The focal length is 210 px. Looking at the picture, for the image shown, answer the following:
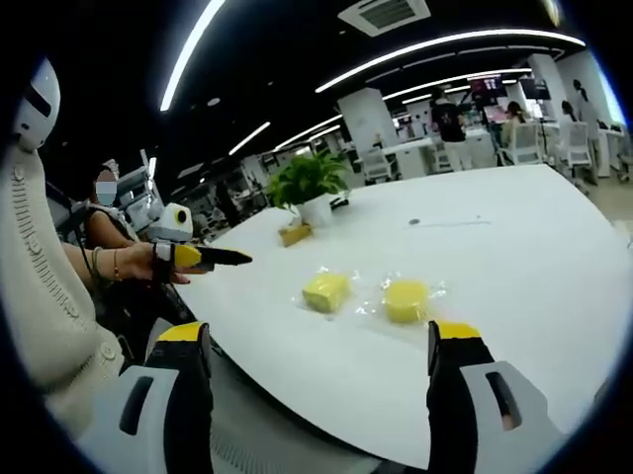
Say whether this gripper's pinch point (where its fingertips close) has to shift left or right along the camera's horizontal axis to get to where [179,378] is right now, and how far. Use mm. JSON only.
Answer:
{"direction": "left", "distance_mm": 64}

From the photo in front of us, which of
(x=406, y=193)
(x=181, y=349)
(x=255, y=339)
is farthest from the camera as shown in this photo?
(x=406, y=193)

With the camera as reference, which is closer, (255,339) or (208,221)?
(255,339)

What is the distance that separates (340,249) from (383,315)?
331 millimetres

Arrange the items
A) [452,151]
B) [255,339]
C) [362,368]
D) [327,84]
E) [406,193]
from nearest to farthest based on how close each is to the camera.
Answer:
[362,368], [255,339], [406,193], [452,151], [327,84]

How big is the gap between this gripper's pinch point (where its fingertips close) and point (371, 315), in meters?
0.262

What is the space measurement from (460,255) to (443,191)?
479 mm

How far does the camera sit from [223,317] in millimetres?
527

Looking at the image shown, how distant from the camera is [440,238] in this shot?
0.474 meters

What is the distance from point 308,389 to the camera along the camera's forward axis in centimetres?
25.3

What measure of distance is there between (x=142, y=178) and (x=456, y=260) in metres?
2.871

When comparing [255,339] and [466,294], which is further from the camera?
[255,339]

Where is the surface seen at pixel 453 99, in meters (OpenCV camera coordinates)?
(3.460, -3.446, 3.670)

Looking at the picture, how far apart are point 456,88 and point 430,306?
634.4 centimetres

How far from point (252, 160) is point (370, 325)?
565.4 centimetres

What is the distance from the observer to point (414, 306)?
289 millimetres

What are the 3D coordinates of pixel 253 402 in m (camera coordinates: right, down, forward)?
(-0.108, 0.284, 0.252)

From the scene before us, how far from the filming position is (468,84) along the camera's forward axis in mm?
3462

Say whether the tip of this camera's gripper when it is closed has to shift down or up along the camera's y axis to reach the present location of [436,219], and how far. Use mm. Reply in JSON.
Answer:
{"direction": "up", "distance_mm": 98}

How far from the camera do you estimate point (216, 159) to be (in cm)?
499.4

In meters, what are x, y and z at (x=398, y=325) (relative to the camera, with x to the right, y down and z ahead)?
(0.134, 0.154, 0.308)

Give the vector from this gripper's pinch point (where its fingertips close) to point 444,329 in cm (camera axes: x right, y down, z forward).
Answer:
(5.3, -0.7, -4.4)

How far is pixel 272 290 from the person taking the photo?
572 mm

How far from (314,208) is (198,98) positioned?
128.15 inches

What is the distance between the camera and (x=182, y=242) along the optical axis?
31.0 centimetres

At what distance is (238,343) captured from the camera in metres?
0.403
